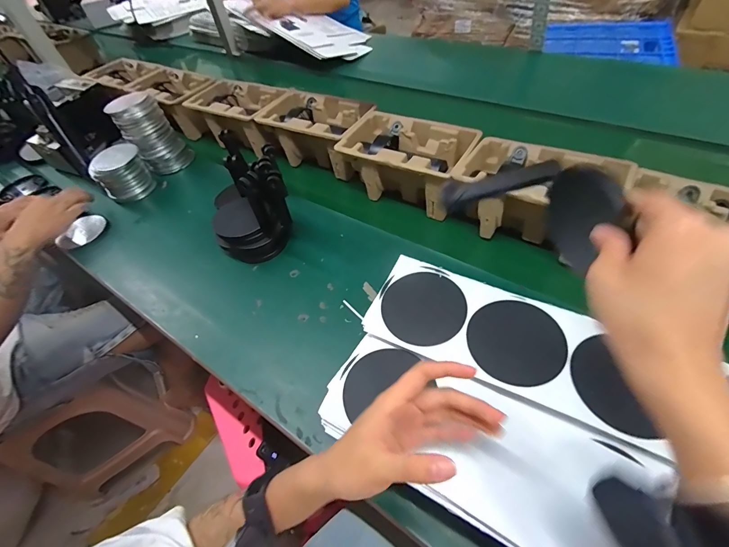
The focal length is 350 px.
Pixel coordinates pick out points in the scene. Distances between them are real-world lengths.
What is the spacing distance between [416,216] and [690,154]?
74.5cm

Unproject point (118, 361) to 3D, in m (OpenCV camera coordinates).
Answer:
(-0.586, 0.210, 0.825)

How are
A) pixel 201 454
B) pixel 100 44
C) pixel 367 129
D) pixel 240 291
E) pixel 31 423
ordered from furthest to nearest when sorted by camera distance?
pixel 100 44, pixel 201 454, pixel 31 423, pixel 367 129, pixel 240 291

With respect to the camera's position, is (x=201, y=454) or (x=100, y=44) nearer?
(x=201, y=454)

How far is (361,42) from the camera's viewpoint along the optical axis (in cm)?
120.5

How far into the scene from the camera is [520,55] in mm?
1065

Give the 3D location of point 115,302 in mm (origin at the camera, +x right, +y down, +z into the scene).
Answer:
(-578, 68, 803)

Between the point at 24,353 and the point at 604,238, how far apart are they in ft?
3.42

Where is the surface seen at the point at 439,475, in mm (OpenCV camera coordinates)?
(48, 129, 222)

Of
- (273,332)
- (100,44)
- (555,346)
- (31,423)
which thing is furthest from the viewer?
(100,44)

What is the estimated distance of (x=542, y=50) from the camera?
1029 millimetres

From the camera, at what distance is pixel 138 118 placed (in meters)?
0.73

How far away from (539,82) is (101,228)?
122.7cm

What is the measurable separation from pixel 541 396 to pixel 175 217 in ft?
2.37

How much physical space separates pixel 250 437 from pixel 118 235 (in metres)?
0.50

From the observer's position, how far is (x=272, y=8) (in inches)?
47.86

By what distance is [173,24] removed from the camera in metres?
1.49

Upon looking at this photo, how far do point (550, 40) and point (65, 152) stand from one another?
1.59 meters

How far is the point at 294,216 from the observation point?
2.151 feet

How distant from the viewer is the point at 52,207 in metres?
0.67

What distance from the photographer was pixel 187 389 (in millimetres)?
1067

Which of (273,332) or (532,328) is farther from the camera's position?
(273,332)

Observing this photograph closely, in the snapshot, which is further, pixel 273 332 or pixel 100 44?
pixel 100 44
